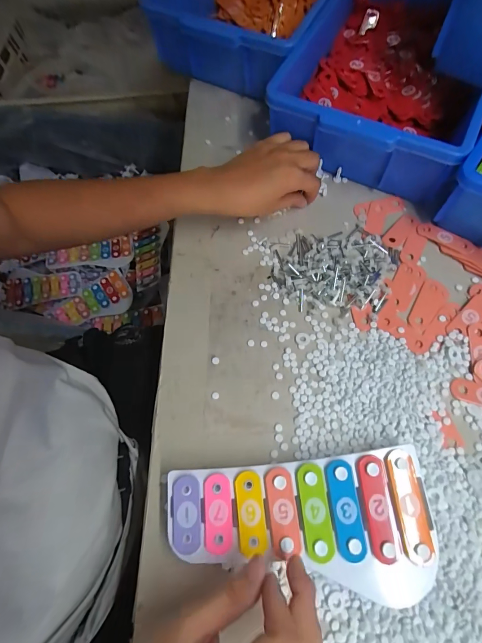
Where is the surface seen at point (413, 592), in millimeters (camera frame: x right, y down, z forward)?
(139, 215, 265)

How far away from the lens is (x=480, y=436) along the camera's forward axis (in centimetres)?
32.5

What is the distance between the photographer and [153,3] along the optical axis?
42.4cm

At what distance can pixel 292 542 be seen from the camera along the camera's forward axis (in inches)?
10.93

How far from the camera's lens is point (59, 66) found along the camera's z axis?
1.093 metres

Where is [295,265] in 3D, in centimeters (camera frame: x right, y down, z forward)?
(6.9, -7.1, 39.7)

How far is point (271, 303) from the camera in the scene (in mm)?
391

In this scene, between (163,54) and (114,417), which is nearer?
(114,417)

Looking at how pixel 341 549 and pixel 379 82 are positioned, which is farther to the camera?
pixel 379 82

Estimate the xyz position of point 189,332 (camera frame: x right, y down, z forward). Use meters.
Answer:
(-0.058, 0.011, 0.389)

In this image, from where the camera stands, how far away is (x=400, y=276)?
387mm

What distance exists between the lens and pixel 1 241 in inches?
14.98

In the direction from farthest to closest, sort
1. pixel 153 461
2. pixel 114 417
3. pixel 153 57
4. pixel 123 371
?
pixel 153 57
pixel 123 371
pixel 114 417
pixel 153 461

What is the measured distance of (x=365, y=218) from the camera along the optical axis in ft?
1.361

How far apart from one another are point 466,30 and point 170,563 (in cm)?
61.0

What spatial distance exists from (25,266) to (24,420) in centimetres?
83.5

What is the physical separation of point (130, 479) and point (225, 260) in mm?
286

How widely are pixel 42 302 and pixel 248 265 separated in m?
0.761

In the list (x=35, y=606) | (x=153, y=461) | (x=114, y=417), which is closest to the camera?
(x=35, y=606)

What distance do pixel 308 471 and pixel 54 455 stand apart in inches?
9.31

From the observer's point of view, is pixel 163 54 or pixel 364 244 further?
pixel 163 54

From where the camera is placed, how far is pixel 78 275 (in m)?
0.922

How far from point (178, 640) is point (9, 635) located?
126 millimetres
